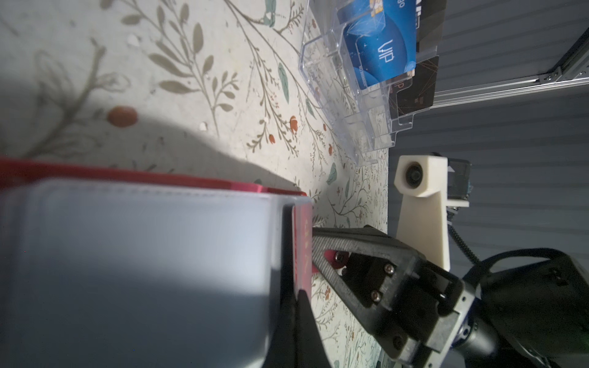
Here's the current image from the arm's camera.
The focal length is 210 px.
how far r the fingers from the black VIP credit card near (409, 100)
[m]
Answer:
about 0.274 metres
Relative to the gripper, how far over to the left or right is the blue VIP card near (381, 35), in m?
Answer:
0.073 metres to the right
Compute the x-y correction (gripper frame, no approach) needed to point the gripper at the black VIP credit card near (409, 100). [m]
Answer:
0.149 metres to the right, 0.058 metres up
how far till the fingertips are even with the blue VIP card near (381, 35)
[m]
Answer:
about 0.144 metres
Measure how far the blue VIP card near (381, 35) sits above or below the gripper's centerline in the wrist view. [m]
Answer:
0.114 metres up
